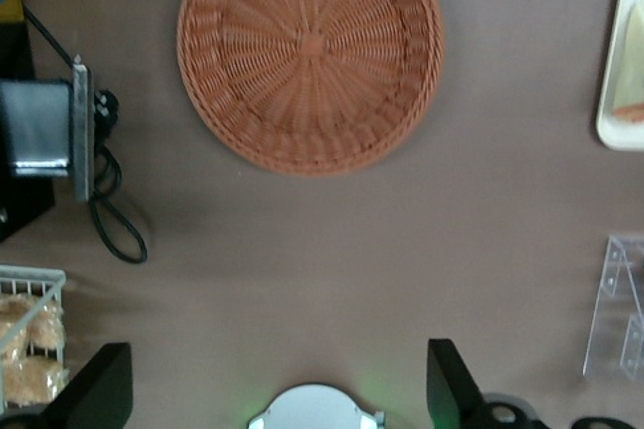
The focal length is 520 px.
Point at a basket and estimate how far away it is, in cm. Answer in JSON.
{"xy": [310, 44], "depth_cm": 60.9}
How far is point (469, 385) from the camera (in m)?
0.12
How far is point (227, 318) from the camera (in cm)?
71.0
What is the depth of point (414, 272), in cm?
70.1
